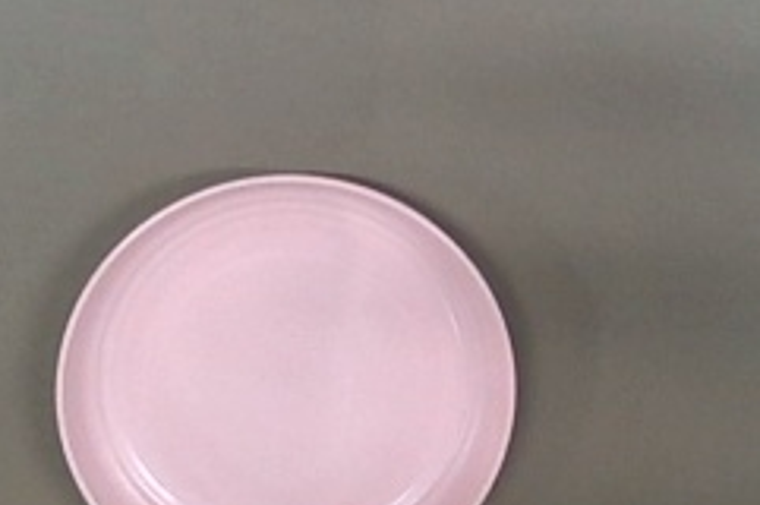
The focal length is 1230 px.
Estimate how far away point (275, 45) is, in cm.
52.7
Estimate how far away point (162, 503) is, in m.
0.55
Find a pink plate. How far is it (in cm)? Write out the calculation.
Pixel: (288, 389)
Edges: (55, 391), (515, 391)
Size in the image = 515 − 55 = 460 px
Actual size ≈ 20.3 cm
Distance from the camera = focal length × actual size ÷ size in the image = 1230 × 20.3 ÷ 460 = 54.3 cm
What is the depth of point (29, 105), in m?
0.52
